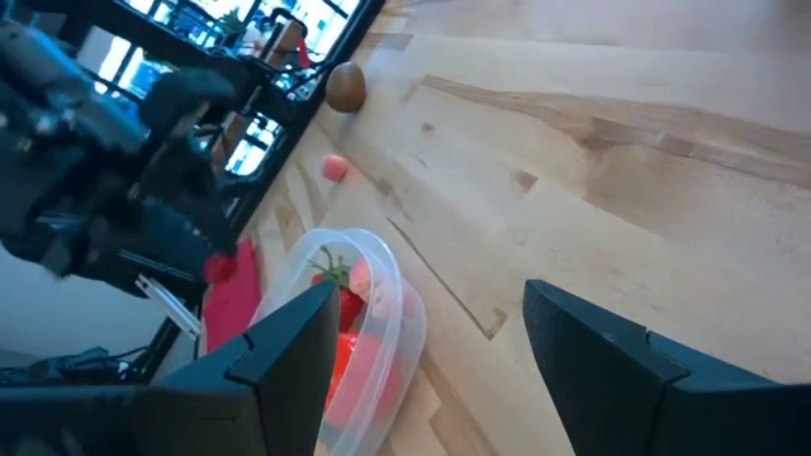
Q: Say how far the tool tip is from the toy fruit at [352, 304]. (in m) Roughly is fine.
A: 0.18 m.
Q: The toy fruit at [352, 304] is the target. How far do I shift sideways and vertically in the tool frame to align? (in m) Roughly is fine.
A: Left by 0.05 m and down by 0.10 m.
